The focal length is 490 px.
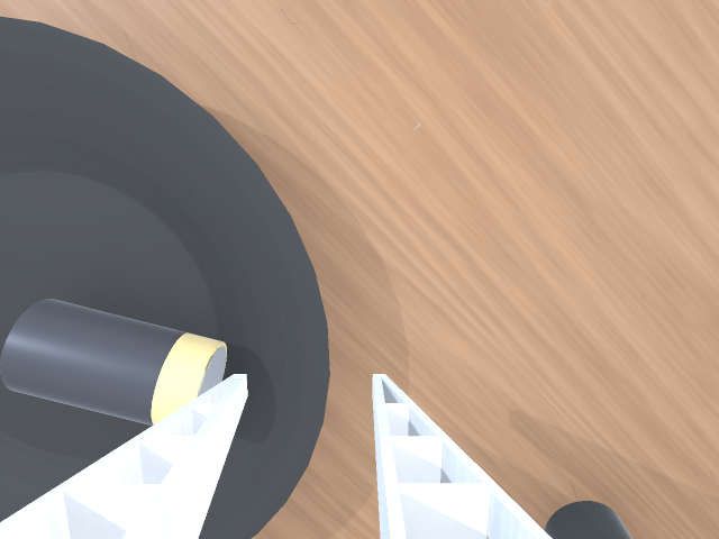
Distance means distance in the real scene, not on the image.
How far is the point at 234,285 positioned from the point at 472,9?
0.319 feet

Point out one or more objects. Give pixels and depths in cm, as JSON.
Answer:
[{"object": "battery", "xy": [108, 362], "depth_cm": 12.2}, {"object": "plate", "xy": [154, 250], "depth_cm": 14.2}]

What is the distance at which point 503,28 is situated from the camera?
0.12 meters

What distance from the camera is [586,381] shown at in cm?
14.9

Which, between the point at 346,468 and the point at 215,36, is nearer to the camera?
the point at 215,36

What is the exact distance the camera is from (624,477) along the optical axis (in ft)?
0.52

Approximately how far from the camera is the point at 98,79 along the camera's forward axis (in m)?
0.12

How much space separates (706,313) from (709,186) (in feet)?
0.12

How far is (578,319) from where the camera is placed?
5.68 inches

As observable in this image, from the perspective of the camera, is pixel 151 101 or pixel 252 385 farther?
pixel 252 385

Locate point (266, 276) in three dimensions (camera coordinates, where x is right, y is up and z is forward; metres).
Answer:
(-0.025, -0.002, 0.130)

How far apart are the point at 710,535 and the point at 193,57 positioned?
0.22m

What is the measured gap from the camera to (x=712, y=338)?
14.4 cm

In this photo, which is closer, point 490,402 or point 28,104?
point 28,104

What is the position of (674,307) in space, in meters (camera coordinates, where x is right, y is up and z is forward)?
(0.092, -0.011, 0.142)

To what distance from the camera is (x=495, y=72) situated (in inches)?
5.03

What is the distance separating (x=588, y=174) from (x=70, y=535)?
13.7 centimetres

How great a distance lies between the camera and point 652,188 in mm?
133
